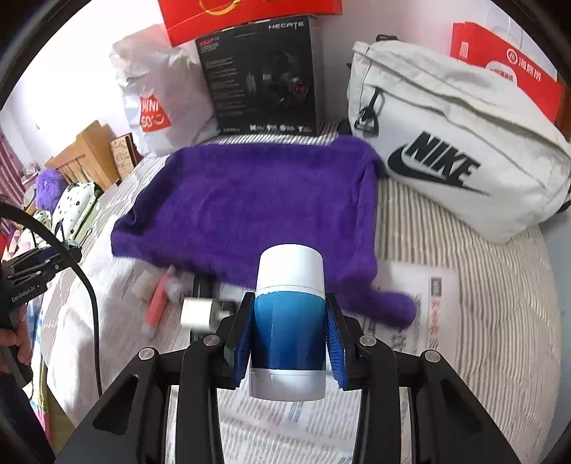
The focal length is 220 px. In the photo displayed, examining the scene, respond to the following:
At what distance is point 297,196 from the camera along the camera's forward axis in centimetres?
27.6

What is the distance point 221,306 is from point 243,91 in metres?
0.360

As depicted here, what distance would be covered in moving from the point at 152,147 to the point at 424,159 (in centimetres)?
51.7

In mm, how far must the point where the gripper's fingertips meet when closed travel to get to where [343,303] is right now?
65

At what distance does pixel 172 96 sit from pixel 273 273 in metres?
0.398

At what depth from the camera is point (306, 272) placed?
9.9 cm

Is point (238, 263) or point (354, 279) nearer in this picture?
point (354, 279)

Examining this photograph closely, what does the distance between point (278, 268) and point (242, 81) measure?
0.372m

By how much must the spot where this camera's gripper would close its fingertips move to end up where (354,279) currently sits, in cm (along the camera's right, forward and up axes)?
(5.1, 4.0, 0.7)

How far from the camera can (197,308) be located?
0.169m

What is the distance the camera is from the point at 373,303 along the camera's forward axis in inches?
6.36

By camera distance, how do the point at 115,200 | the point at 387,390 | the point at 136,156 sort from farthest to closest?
the point at 136,156, the point at 115,200, the point at 387,390

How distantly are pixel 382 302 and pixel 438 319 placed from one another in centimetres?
7.3

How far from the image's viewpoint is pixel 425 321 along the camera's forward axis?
16.8 centimetres

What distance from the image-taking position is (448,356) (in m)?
0.144

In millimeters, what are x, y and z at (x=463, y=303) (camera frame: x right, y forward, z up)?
(183, 173, -65)

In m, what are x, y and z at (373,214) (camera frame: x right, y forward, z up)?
(0.085, 0.211, 0.029)

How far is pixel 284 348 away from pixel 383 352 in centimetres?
3.9

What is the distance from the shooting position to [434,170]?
0.214 m

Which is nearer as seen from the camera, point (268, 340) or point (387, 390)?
point (387, 390)

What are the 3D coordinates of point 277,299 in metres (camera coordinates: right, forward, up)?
(-0.006, 0.091, -0.024)

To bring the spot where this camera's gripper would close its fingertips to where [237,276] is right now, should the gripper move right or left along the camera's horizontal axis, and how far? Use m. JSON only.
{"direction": "left", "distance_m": 0.050}

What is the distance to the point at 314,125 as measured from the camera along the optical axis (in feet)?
1.172

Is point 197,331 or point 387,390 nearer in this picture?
point 387,390

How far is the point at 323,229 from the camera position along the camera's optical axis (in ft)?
0.795

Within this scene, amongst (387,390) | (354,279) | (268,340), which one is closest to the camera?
(387,390)

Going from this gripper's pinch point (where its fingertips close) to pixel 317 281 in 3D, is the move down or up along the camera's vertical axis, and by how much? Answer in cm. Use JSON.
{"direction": "up", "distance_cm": 1.9}
